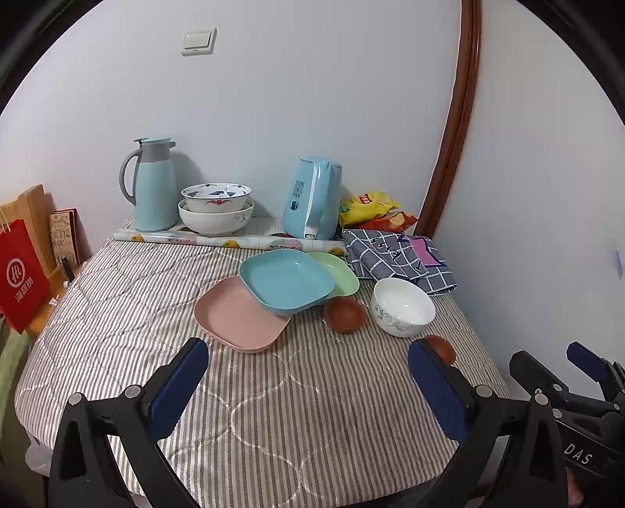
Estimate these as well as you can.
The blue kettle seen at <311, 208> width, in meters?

My estimate is 0.127m.

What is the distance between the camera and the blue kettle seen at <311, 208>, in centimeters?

50.3cm, roughly.

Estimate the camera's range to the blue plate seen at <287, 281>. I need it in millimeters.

Roughly 418mm from the viewpoint.

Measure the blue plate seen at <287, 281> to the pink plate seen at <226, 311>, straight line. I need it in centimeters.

approx 11.7cm

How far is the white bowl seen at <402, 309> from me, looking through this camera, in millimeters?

It's 431mm away.

